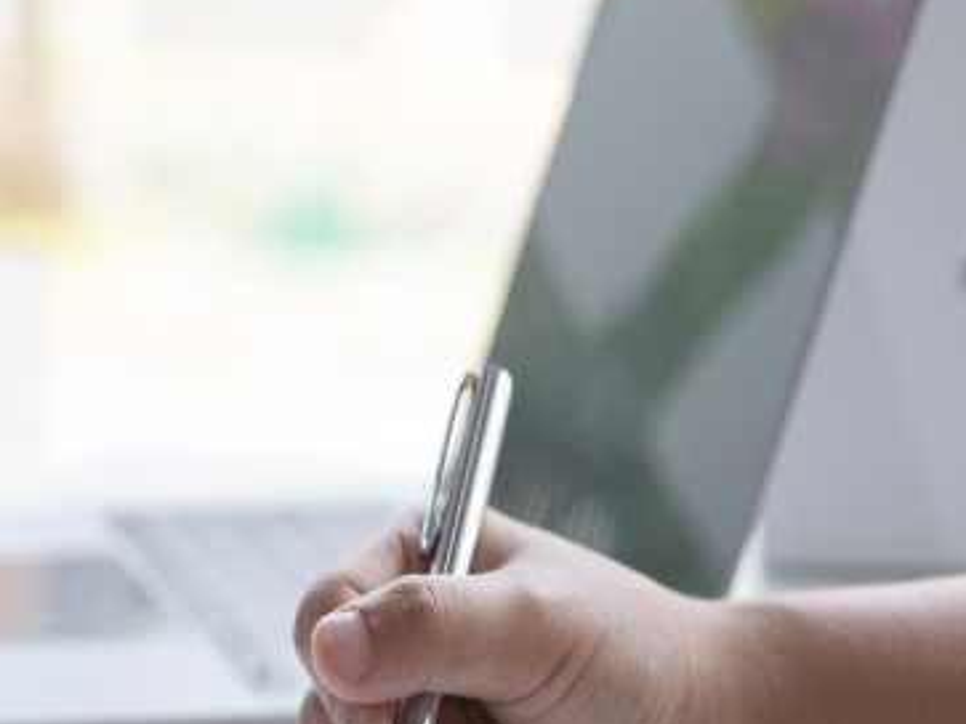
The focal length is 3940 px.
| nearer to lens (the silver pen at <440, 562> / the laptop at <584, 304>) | the silver pen |
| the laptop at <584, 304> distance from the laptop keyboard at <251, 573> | 12.1 centimetres |
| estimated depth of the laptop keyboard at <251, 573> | 112.1 centimetres |
